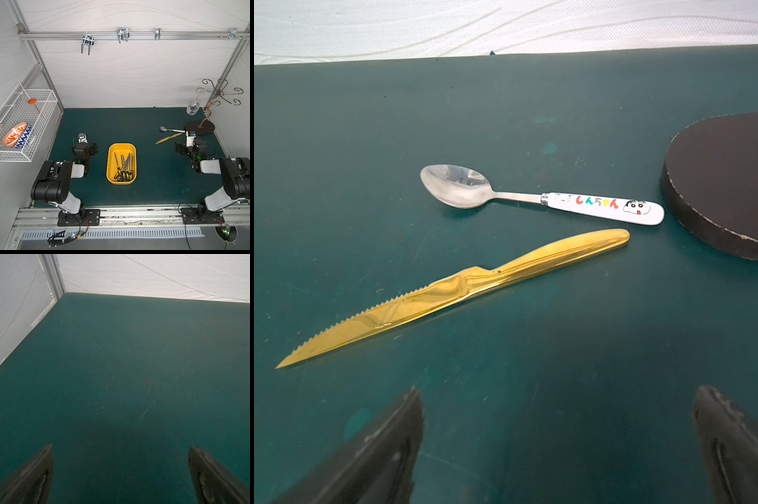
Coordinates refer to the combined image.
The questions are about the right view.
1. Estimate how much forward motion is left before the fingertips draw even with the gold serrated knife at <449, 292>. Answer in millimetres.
Around 96 millimetres.
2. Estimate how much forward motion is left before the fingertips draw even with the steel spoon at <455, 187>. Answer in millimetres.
Around 165 millimetres.
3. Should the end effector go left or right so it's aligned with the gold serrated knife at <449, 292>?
Left.
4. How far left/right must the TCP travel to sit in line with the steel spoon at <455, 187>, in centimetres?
Left 7.7 centimetres.
